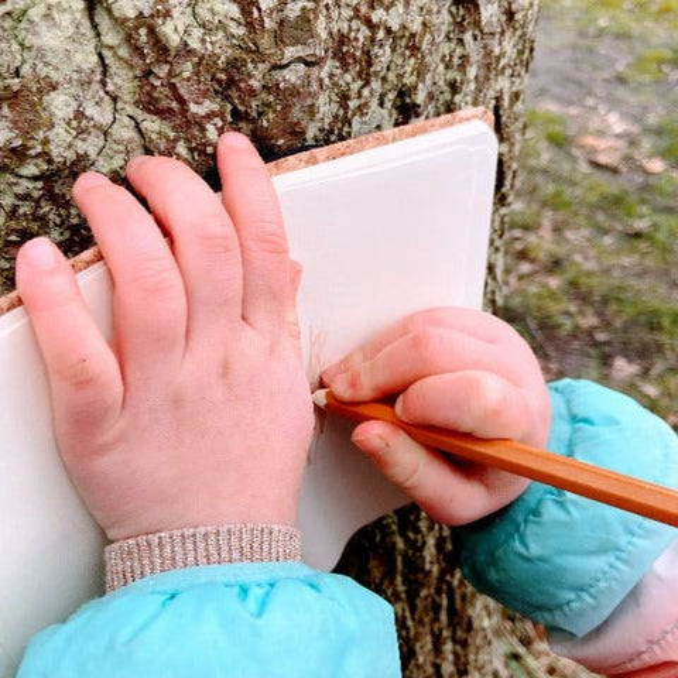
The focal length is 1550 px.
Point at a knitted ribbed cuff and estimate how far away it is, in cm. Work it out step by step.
Pixel: (198, 550)
Edge pixels: (106, 561), (300, 537)
Size in pixels = sqrt((300 - 106)^2 + (561 - 537)^2) = 195 px
Actual size: about 5.8 cm
Distance = focal length * actual size / size in pixels = 1550 * 5.8 / 195 = 46.1 cm
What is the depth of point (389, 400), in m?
0.51
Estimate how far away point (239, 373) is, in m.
0.47
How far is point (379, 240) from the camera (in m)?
0.51
